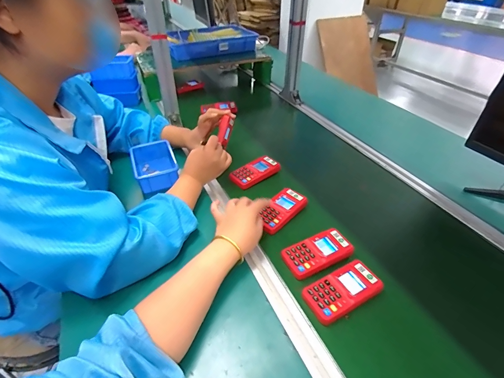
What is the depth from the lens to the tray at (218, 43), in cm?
121.0
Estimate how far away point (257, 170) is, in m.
0.710
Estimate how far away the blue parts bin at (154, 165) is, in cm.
71.3
